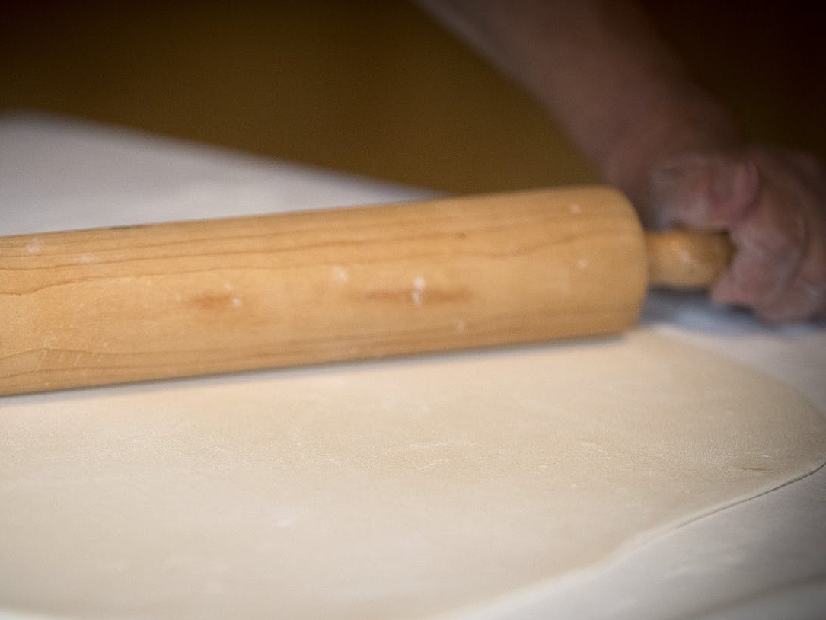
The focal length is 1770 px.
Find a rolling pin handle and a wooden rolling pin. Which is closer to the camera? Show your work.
Rolling pin handle: at (687, 257), depth ≈ 93.2 cm
Wooden rolling pin: at (298, 291), depth ≈ 84.2 cm
Comparison: 84.2 < 93.2
Closer to the camera: wooden rolling pin
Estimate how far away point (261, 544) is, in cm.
70.7
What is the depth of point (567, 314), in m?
0.892
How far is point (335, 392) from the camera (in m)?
0.841
